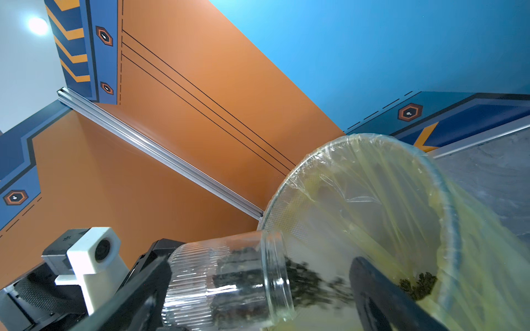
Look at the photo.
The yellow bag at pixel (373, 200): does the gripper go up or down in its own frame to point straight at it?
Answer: down
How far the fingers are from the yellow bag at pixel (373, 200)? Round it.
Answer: 27 centimeters
